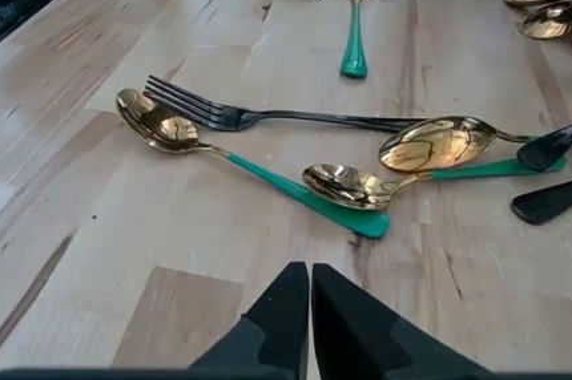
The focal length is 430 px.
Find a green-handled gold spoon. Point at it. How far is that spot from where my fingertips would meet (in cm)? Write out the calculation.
Where the fingertips would meet: pixel (313, 282), depth ≈ 10.9 cm
Green-handled gold spoon: pixel (168, 130), depth ≈ 25.2 cm
Ahead = object depth - fingertip depth = 25.2 - 10.9 = 14.3 cm
Right of the fingertips ≈ -7.1 cm
Down from the fingertips ≈ -6.4 cm
Straight-line distance = √(ahead² + right² + down²) = √(14.3² + (-7.1)² + (-6.4)²) = 17.2 cm
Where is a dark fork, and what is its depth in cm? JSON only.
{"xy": [224, 117], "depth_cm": 27.4}
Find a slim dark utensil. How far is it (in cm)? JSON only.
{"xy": [540, 205], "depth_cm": 23.9}
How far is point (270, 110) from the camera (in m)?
0.288
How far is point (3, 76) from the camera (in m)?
0.297
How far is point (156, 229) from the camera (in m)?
0.218
